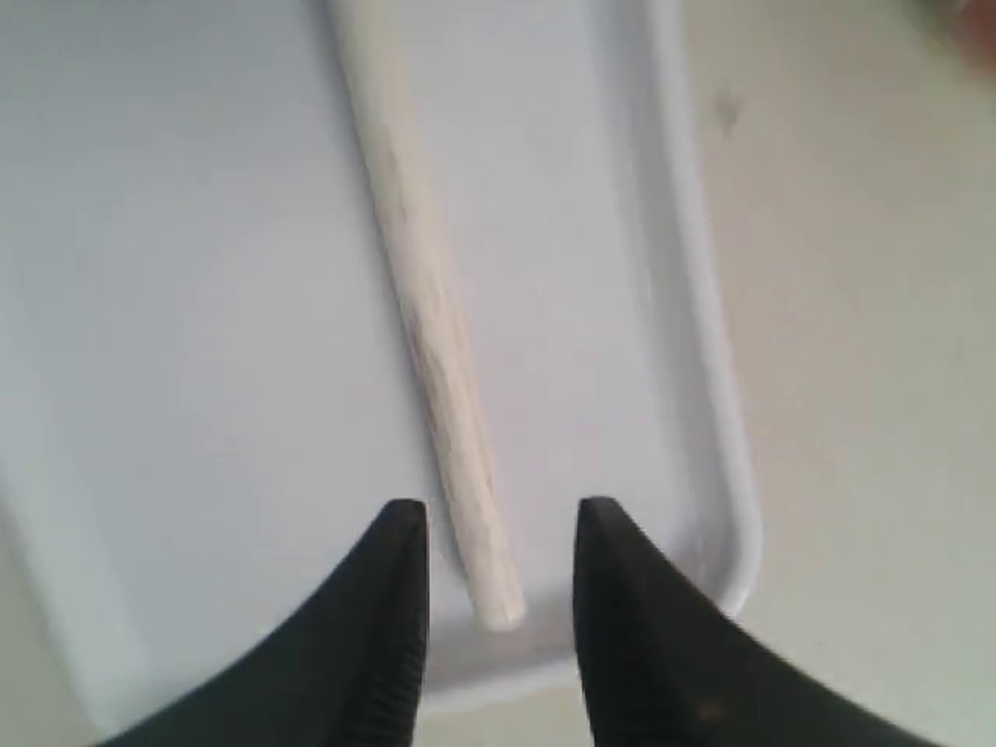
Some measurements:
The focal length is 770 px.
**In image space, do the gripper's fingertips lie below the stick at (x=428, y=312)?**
yes

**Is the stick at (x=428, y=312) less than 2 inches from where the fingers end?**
no

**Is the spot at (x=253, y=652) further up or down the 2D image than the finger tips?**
down

